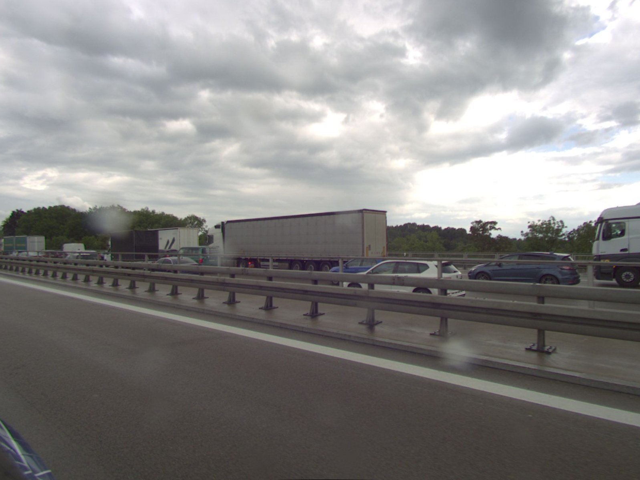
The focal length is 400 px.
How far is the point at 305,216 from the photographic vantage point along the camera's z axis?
25.7m

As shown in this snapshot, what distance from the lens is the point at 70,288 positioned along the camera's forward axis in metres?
14.4

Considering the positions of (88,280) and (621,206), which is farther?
(621,206)

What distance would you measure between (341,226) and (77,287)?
14060 millimetres

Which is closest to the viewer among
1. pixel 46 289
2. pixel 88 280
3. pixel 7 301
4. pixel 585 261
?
pixel 585 261

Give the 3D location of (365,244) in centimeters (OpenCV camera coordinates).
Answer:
(261, 23, 2286)

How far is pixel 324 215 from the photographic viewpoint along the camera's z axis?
24801mm

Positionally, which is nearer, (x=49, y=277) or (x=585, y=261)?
(x=585, y=261)

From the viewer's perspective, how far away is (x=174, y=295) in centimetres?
1111

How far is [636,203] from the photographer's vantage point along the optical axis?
59.0 ft

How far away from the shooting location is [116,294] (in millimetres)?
11813

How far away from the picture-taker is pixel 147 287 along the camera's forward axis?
13333mm

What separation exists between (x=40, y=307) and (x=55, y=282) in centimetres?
770

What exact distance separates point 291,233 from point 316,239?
2.36m

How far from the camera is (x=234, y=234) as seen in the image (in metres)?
31.1

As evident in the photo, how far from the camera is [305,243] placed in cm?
2590

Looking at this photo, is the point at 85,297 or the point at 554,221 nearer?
the point at 85,297

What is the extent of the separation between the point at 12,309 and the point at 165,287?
13.1 ft

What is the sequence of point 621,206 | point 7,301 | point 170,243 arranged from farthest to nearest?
point 170,243
point 621,206
point 7,301

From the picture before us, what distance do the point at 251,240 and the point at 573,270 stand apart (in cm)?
2053

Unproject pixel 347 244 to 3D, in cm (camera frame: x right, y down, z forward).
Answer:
(165, 25, 2351)

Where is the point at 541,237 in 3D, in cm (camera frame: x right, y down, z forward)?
(3631, -48, 6464)

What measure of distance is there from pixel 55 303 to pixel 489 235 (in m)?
48.6
